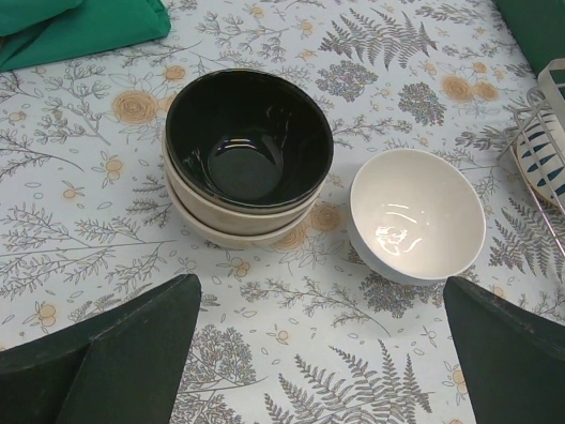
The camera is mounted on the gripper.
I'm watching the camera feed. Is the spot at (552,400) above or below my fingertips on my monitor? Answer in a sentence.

The spot at (552,400) appears below the fingertips in the image.

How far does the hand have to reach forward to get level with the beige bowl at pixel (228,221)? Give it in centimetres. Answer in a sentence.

In the gripper's forward direction, the gap from the tips to the beige bowl at pixel (228,221) measures 10.0 cm.

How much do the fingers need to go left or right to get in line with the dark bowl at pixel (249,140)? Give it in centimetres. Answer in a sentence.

The side offset from the fingertips to the dark bowl at pixel (249,140) works out to 5.8 cm to the left.

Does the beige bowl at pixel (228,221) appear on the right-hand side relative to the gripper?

Nope.

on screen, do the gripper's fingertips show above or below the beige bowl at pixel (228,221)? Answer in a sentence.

The gripper's fingertips appear below the beige bowl at pixel (228,221) in the frame.

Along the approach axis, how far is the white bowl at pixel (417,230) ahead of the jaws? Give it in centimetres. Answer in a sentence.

Counting only the direction the gripper points, the white bowl at pixel (417,230) is ahead of the jaw tips by 16.3 cm.

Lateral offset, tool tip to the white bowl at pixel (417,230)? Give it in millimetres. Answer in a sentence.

The left/right displacement of the white bowl at pixel (417,230) relative to the tool tip is 83 mm to the right.

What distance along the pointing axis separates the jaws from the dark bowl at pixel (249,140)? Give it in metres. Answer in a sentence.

Projected onto the approach axis, the distance from the fingertips to the dark bowl at pixel (249,140) comes to 0.181 m.

